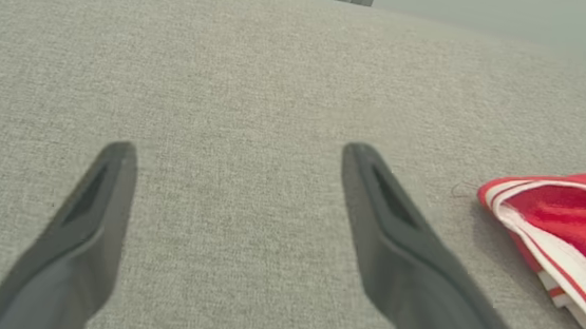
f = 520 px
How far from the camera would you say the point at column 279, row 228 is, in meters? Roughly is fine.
The camera is 0.23 meters from the point at column 279, row 228.
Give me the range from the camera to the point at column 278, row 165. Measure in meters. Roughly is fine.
About 0.26 meters from the camera.
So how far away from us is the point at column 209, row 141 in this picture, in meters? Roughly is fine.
Roughly 0.26 meters from the viewpoint.
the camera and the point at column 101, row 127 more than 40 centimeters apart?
no
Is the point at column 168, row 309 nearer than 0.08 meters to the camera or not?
no
